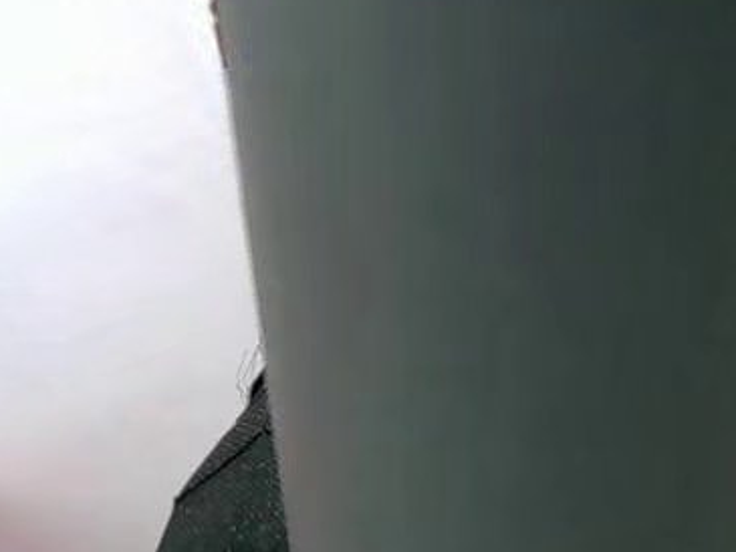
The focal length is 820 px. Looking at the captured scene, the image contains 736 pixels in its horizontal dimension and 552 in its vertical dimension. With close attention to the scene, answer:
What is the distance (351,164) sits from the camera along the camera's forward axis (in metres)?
0.051

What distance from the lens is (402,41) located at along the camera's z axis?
0.048 meters

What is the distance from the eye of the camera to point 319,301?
0.056m

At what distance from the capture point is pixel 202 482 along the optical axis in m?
0.080

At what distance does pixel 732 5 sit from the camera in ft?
0.141

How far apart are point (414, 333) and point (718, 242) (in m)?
0.020

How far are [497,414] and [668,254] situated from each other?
1.5cm

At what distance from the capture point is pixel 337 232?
0.053 meters

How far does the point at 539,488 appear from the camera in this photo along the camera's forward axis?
5.3 cm

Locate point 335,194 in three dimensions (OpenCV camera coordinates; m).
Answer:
(-0.002, -0.005, 0.053)

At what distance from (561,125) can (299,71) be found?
0.017m

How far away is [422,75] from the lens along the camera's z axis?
48 millimetres

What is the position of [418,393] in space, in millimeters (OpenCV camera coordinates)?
(3, 8, 54)

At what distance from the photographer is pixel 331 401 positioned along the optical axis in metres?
0.058

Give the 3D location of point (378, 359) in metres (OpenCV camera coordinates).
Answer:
(0.001, 0.006, 0.055)
